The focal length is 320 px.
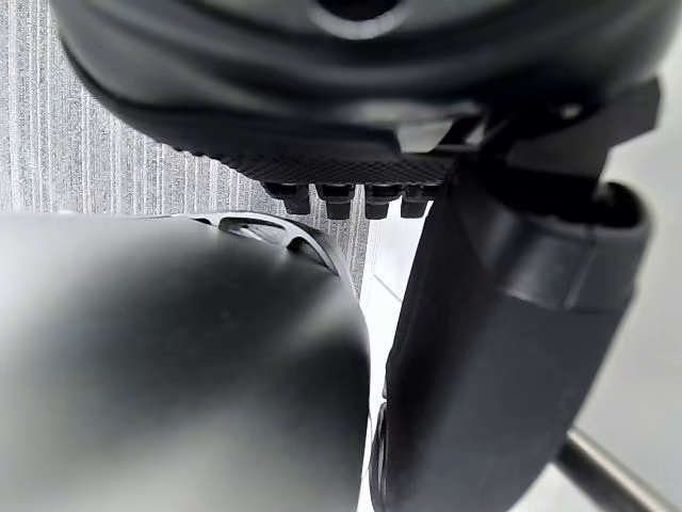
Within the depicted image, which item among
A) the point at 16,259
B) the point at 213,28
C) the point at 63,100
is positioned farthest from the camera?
the point at 63,100

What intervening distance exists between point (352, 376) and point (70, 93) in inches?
27.33

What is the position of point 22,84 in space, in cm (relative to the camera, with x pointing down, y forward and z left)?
(-29.4, 48.6, 52.2)

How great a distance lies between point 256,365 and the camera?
6.4cm

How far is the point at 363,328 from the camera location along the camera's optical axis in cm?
9.1

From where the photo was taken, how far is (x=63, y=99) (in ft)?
1.646

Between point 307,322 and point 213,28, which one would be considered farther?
point 307,322

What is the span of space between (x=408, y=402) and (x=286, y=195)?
0.097m

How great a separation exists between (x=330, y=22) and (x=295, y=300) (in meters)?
0.056

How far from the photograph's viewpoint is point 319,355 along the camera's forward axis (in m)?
0.072

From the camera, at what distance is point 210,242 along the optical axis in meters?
0.084

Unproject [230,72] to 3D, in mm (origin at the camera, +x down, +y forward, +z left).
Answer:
(-29, 46, 18)

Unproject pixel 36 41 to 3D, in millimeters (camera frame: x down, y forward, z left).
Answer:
(-356, 472, 490)

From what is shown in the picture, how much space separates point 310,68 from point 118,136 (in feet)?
2.105

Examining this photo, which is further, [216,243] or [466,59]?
[216,243]

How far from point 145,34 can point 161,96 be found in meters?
0.011

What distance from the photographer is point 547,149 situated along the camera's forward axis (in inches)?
1.94

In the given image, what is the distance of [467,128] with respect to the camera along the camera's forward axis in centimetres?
5.5

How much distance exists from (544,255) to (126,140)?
664mm

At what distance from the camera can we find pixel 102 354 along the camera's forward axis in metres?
0.056

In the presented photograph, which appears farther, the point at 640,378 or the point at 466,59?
the point at 640,378

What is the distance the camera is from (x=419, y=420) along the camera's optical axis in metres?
0.061

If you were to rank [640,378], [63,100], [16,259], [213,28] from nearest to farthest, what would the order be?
[213,28]
[16,259]
[640,378]
[63,100]
